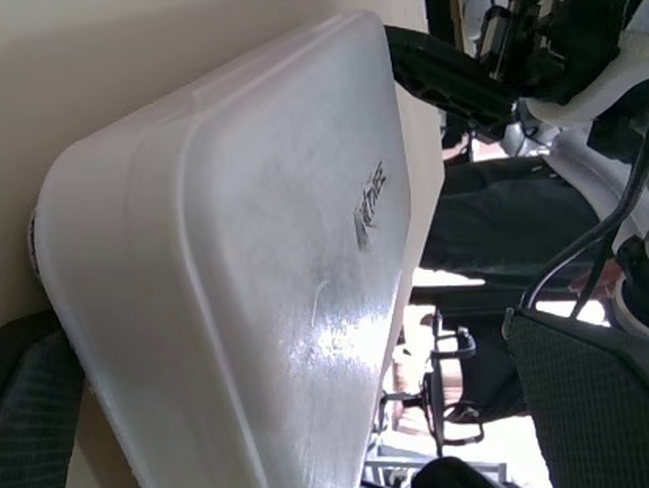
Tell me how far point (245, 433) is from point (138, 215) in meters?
0.033

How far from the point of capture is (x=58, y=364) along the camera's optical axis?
0.075 metres

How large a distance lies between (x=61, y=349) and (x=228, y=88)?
0.047 meters

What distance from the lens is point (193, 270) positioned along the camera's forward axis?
0.237 ft

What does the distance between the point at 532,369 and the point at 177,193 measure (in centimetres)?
6.0

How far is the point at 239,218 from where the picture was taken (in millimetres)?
80

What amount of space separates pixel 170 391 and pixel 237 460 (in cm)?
1.4

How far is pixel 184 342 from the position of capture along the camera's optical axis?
0.249 feet

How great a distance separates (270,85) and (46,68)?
0.119ft

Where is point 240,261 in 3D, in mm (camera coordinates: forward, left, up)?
(79, 11, -2)

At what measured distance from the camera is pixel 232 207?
79 mm

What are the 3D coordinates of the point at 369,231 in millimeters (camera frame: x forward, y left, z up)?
(160, -11, 3)

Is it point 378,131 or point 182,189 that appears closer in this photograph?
point 182,189

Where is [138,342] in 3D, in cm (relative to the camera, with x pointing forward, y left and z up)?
(7.7, 2.4, -1.3)

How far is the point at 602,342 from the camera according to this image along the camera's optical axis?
8.2 cm

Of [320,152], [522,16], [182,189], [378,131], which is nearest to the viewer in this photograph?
[182,189]

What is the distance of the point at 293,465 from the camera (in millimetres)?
89

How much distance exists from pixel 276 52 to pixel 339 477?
0.086m

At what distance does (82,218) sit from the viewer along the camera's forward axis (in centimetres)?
7.3

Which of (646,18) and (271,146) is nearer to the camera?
(271,146)

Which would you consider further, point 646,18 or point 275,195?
point 646,18

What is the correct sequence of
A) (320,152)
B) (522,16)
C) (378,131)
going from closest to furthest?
(320,152), (378,131), (522,16)

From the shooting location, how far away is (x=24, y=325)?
0.248 feet
